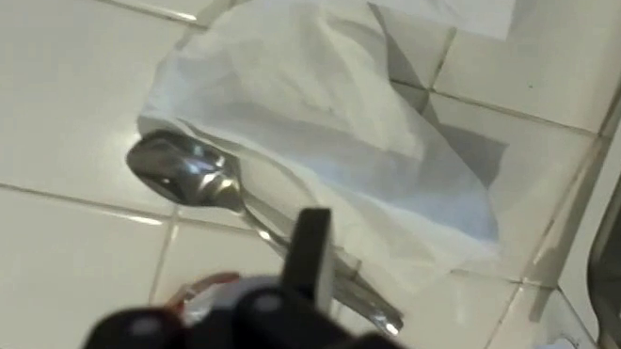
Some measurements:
| viewer distance to the handle at [260, 225] | 16 inches |
| depth to the point at [167, 110] | 14 inches |
| the point at [326, 66] depth | 14 inches |
